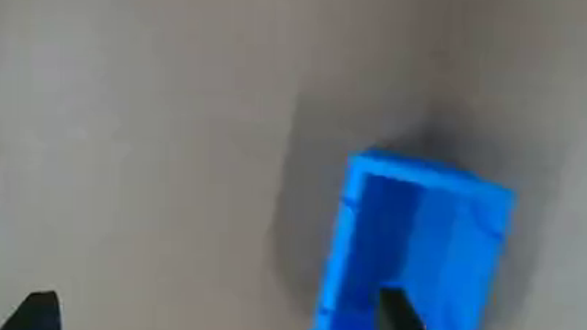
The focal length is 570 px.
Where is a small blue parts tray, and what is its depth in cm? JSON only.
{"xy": [421, 225], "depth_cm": 47.6}
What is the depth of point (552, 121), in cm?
44.6
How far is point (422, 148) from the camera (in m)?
0.47
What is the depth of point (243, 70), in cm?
48.9
